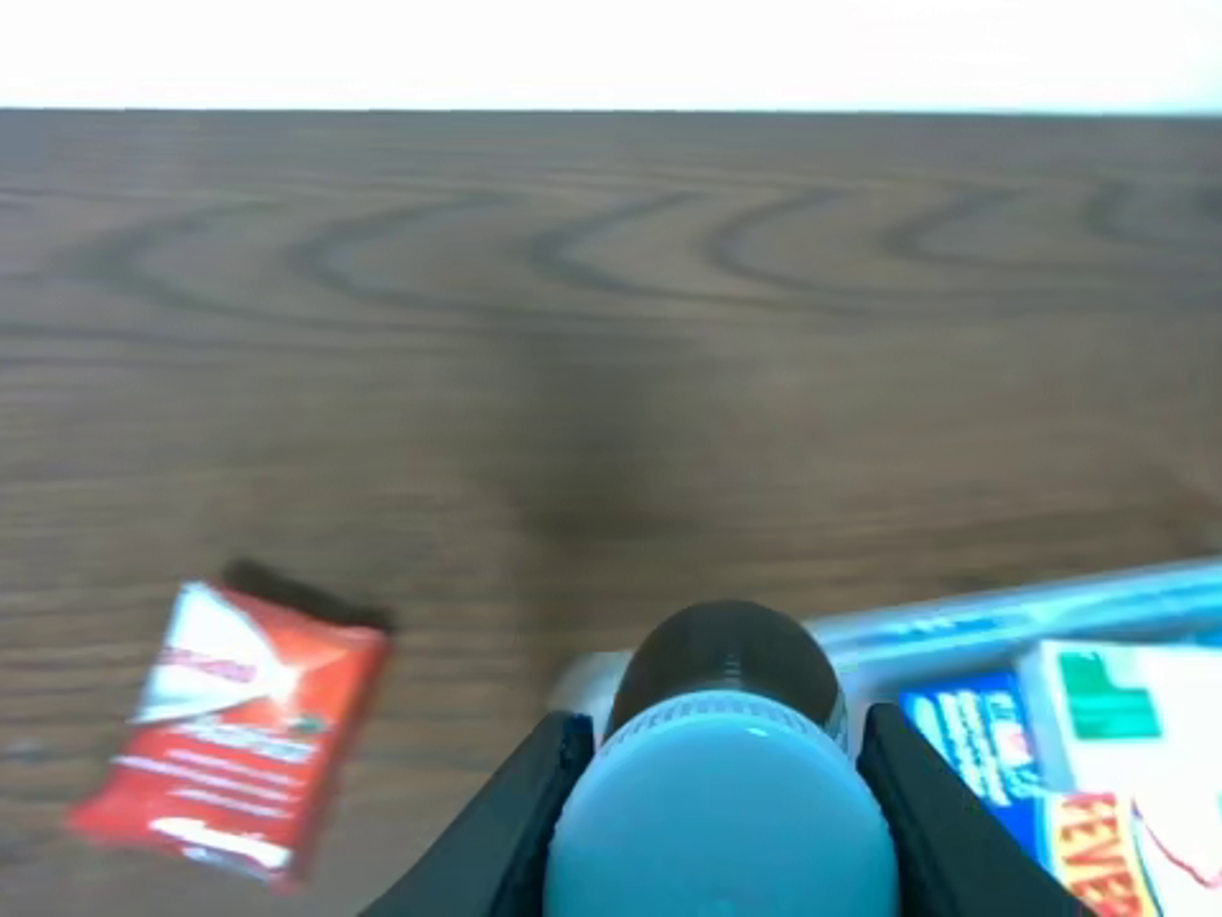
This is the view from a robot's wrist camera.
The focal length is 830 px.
width of the red packet located at (238, 719)? No need to be exact.
6 cm
Which is farther out, the boxes located at (1179, 722) or the light blue cap located at (721, 803)?
the boxes
